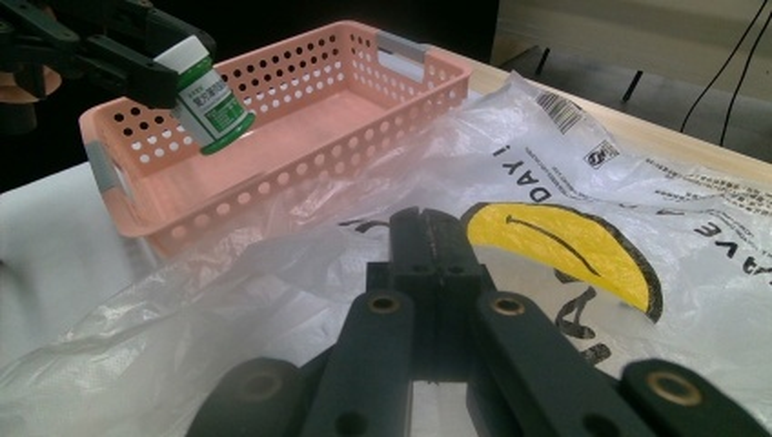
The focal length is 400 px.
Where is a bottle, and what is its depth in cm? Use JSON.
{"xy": [210, 113], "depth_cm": 21.3}
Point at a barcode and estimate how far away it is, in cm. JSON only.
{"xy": [561, 110], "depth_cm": 30.8}
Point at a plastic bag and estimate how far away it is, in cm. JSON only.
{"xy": [652, 270], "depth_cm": 23.9}
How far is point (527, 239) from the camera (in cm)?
25.3
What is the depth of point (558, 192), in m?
0.305
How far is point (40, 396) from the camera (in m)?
0.253
